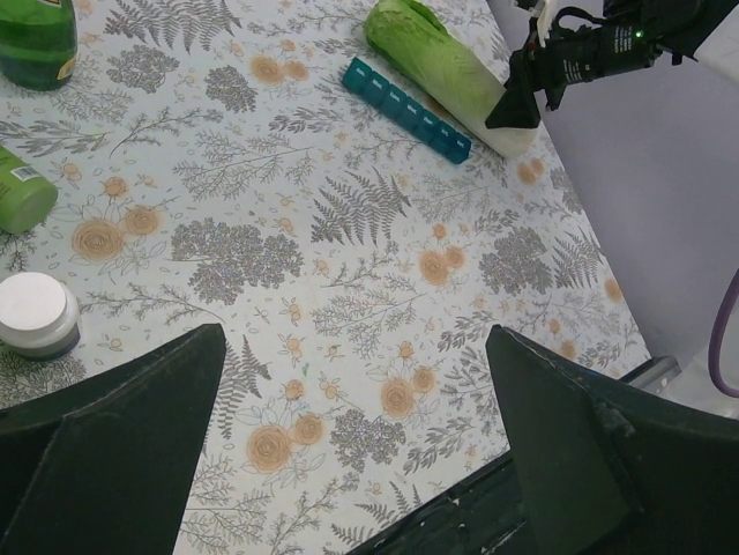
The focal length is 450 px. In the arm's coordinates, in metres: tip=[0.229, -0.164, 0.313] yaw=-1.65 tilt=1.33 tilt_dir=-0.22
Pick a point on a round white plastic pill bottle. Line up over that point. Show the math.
Round white plastic pill bottle: pixel (39, 311)
Going straight down, the gripper lands at: (190, 424)
Offset right in the image: about -0.116 m
Offset up in the image: about 0.053 m
Image right, in the arm's axes = (cos(yaw), sin(yaw)) = (cos(-1.65), sin(-1.65)) = (-0.079, -0.997)
Image up, in the arm's axes = (-sin(yaw), cos(yaw)) = (0.997, -0.079)
Move = offset right * image right + offset up * image up = -0.116 * (-0.079, -0.997) + 0.053 * (0.997, -0.079) = (0.062, 0.111) m
Goal = tip + move = (0.229, -0.164) + (0.062, 0.111) = (0.291, -0.053) m
Length of the move = sqrt(0.062^2 + 0.111^2) = 0.127 m
Lined up already (within 0.02 m)? 0.127 >= 0.02, so no
